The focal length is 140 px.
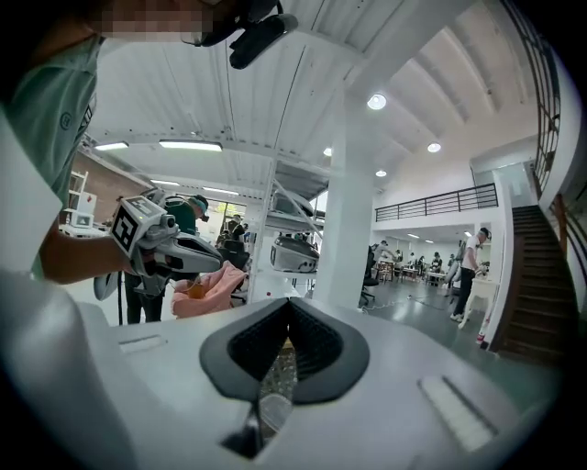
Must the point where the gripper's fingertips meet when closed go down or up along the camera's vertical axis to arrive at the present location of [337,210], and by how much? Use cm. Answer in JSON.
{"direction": "up", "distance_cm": 18.6}

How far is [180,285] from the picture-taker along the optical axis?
1.332 m

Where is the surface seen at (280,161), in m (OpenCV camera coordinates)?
(-0.088, -0.552, 1.026)

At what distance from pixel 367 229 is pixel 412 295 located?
150.92 inches

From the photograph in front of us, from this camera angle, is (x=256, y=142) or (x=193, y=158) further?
(x=193, y=158)

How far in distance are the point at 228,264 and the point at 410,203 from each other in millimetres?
7851

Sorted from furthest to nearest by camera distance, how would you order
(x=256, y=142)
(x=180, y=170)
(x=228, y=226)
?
(x=180, y=170), (x=228, y=226), (x=256, y=142)

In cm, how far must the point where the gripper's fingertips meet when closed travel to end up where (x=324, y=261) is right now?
87.8

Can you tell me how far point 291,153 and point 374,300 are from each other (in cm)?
353.4

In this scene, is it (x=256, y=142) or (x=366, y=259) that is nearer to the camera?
(x=366, y=259)

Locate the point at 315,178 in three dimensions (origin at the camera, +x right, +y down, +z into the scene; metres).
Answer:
(0.238, -0.503, 1.273)

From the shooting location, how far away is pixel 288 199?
1.126 m

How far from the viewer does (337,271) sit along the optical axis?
0.799 meters

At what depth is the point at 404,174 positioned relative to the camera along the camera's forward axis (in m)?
5.640

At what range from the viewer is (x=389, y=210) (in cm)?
678.6

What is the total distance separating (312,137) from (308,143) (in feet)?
0.596

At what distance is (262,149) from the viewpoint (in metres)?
2.426

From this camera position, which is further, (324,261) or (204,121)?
(204,121)

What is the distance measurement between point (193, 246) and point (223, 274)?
64.78 inches

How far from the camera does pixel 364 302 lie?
239.8 centimetres

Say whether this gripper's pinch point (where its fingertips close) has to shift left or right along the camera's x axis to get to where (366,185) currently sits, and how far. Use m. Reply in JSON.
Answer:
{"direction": "right", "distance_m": 0.533}

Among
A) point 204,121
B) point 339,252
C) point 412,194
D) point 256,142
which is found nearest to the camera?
point 339,252

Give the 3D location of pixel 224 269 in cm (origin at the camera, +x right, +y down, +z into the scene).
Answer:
(-88.4, 51.1, 168.6)

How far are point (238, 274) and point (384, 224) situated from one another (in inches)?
320.15

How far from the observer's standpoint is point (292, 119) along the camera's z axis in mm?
1691

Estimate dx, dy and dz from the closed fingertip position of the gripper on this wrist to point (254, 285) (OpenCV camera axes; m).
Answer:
(-0.258, 0.345, 0.833)

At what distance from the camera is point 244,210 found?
5797mm
